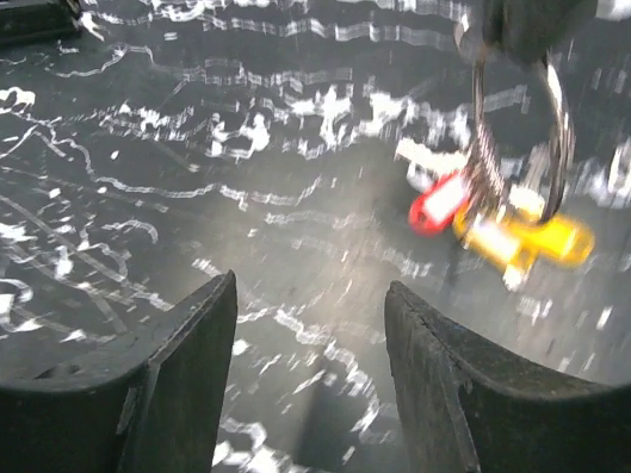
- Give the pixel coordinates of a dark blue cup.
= Not visible
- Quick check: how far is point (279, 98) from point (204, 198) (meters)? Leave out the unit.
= 0.085
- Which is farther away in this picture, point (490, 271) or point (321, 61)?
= point (321, 61)
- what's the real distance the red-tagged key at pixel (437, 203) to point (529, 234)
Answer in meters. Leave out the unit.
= 0.052
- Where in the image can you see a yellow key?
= (529, 238)
